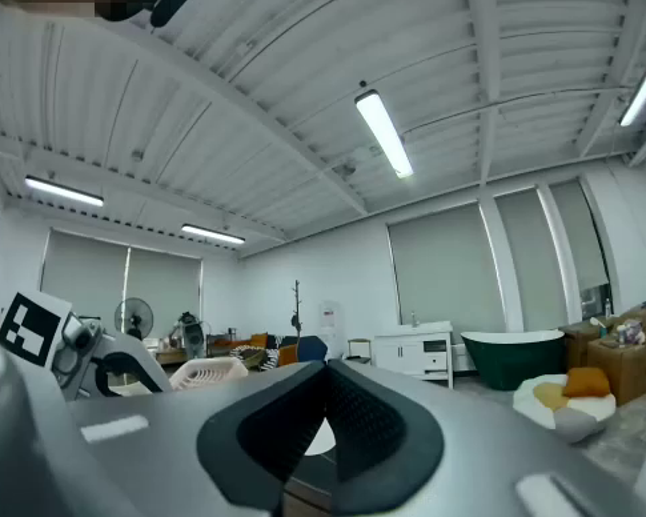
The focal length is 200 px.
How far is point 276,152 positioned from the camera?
2141 millimetres

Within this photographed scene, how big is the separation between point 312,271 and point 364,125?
9.309ft

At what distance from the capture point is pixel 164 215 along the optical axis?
3.132 meters

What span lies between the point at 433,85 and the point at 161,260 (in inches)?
230.13

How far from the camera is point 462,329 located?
2.573m

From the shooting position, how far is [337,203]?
3.385 metres

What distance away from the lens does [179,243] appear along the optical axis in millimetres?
4299

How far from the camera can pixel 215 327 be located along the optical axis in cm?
457.2

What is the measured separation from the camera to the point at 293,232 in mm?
4256

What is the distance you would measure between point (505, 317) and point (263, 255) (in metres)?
5.032

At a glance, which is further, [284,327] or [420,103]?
[284,327]

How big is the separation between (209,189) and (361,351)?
327.9 cm

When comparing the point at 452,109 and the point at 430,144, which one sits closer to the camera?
the point at 452,109

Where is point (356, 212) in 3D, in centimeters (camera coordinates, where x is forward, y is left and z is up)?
(351.0, -58.9, 81.9)

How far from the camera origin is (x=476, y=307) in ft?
8.297

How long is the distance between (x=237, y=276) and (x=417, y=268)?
4.529m

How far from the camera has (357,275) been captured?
356.4 cm

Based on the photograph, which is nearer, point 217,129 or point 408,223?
point 217,129

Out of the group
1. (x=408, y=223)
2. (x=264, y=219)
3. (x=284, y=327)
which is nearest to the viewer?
(x=408, y=223)

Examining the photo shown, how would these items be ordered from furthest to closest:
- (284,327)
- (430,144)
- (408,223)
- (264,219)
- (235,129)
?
(284,327)
(264,219)
(408,223)
(430,144)
(235,129)

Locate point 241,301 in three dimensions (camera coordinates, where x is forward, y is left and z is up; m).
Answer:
(5.138, 2.179, -1.157)

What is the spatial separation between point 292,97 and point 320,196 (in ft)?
5.581

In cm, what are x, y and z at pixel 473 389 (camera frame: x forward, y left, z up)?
(187.3, -185.3, -161.2)
